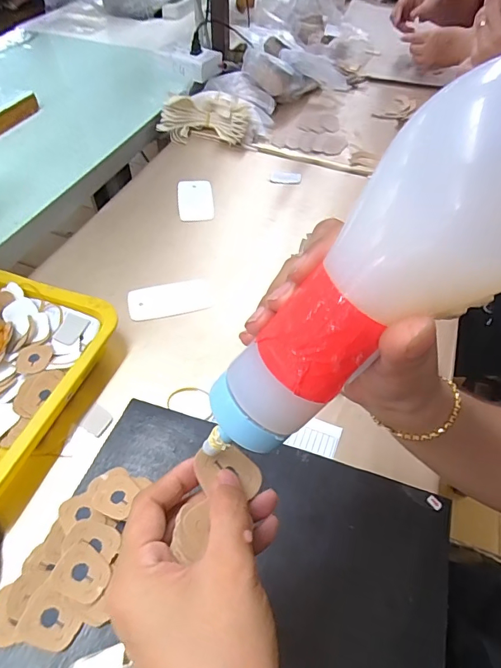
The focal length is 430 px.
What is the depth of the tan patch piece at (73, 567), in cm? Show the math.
Endpoints: (93, 548), (61, 594)
Actual size ~ 4.1 cm
Size in pixels = sqrt((93 - 61)**2 + (594 - 548)**2) = 56 px
Distance = focal length * actual size / size in pixels = 430 * 4.1 / 56 = 31.5 cm
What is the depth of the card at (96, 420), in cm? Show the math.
Endpoints: (105, 409), (87, 432)
Actual size ~ 2.9 cm
Size in pixels = sqrt((105 - 87)**2 + (432 - 409)**2) = 29 px
Distance = focal length * actual size / size in pixels = 430 * 2.9 / 29 = 43.0 cm
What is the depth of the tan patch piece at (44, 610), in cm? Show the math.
Endpoints: (51, 588), (24, 643)
Actual size ~ 4.3 cm
Size in pixels = sqrt((51 - 24)**2 + (643 - 588)**2) = 61 px
Distance = focal length * actual size / size in pixels = 430 * 4.3 / 61 = 30.3 cm
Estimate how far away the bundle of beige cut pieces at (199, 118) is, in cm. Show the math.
Endpoints: (157, 123), (252, 129)
Actual size ~ 17.2 cm
Size in pixels = sqrt((252 - 157)**2 + (129 - 123)**2) = 95 px
Distance = focal length * actual size / size in pixels = 430 * 17.2 / 95 = 77.9 cm
